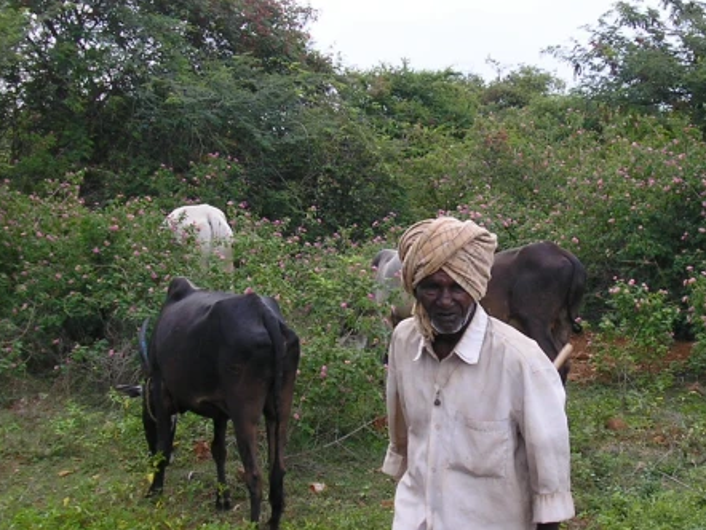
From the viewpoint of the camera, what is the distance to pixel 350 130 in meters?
16.1

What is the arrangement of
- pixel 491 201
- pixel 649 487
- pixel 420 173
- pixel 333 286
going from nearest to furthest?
pixel 649 487 → pixel 333 286 → pixel 491 201 → pixel 420 173

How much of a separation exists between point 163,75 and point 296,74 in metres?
2.26

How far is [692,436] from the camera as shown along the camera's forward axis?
8635 mm

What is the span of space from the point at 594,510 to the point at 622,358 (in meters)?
3.39

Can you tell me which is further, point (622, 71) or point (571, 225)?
point (622, 71)

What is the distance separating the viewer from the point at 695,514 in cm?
636

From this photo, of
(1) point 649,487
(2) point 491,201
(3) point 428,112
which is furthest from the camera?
(3) point 428,112

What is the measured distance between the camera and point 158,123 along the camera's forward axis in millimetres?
15281

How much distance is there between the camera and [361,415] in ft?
28.7

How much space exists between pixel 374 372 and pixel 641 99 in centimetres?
1079

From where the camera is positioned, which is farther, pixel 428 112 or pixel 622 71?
pixel 428 112

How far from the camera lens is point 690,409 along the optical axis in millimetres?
9609

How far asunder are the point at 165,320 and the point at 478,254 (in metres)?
4.79

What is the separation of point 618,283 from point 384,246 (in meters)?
2.63

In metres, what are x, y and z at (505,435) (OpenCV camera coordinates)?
(0.45, 0.50, 3.23)

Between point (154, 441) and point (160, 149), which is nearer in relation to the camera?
point (154, 441)

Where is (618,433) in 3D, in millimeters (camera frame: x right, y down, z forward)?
(2214, 1405, 9062)

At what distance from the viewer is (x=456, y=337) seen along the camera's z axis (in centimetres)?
334

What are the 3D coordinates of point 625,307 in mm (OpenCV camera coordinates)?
(2671, 416, 10672)

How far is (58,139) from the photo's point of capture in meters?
15.5

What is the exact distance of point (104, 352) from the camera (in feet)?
34.5

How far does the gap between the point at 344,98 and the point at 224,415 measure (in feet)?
34.7
